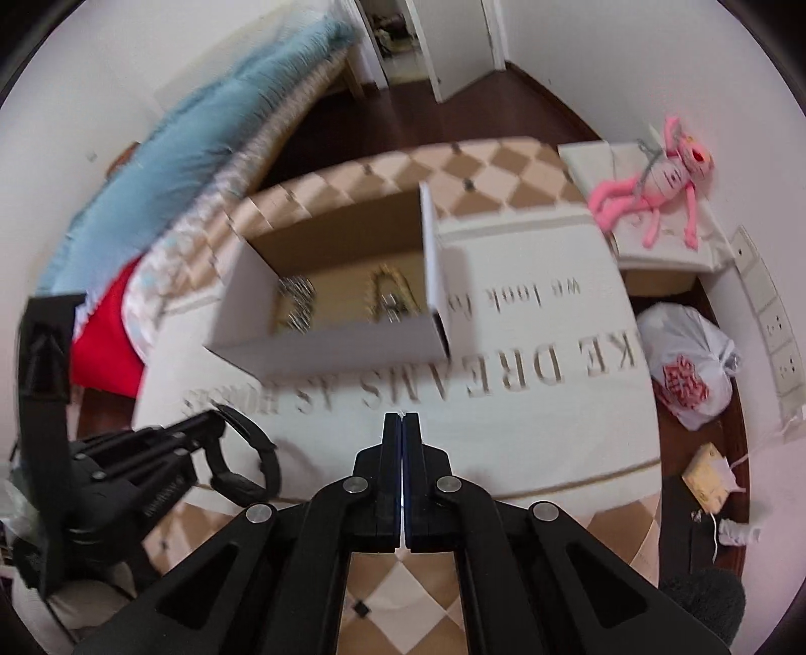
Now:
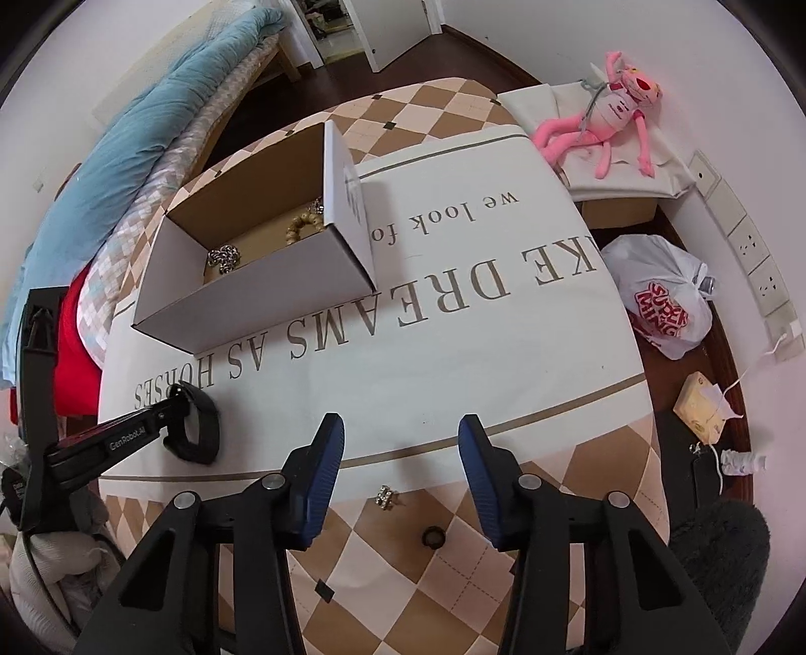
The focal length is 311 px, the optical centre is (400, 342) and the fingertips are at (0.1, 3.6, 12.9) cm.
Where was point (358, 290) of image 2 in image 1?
[435, 356]
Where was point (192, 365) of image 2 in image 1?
[256, 388]
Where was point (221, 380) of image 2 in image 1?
[288, 411]
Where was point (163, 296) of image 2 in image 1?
[236, 320]
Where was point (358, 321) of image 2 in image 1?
[431, 383]
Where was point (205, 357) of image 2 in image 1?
[270, 384]
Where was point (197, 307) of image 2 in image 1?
[276, 345]
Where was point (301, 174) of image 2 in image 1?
[389, 229]
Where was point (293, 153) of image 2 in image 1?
[388, 211]
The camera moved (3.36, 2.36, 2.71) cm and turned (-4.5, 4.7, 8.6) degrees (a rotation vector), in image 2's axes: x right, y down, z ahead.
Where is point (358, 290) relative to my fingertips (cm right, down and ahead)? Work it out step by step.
In image 1: (435, 356)
Lens distortion: small
With the camera's turn undone = (435, 356) rotated by (4.5, -4.7, -8.6) degrees = (409, 328)
Parallax in x = 409 - 358 = 51 px
Pixels from centre = 409 - 400 = 9 px
Depth = (focal length · move right - pixels from centre · move ahead) / parallax = (311 · 3.36 - 9 · 2.71) / 51 = (1044.96 - 24.39) / 51 = 1020.57 / 51 = 20.0 cm
Right of the camera = (x - centre x) · depth / focal length = (358 - 400) · 20.0 / 311 = -2.7 cm
Down from the camera = (y - centre y) · depth / focal length = (290 - 342) · 20.0 / 311 = -3.3 cm
Offset = (right, down, depth) - fingertips = (-2.7, -3.3, 20.0) - (0.1, 3.6, 12.9) = (-2.8, -6.9, 7.1) cm
Between the fingers? no
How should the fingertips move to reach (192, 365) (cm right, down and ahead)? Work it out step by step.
In image 1: (256, 388)
Lens distortion: too large to triangulate
Estimated depth ≈ 22.9 cm
Right of the camera ≈ -18.3 cm
Down from the camera ≈ 2.0 cm
Offset = (right, down, depth) - fingertips = (-18.3, 2.0, 22.9) - (0.1, 3.6, 12.9) = (-18.4, -1.6, 10.0) cm
Between the fingers? no
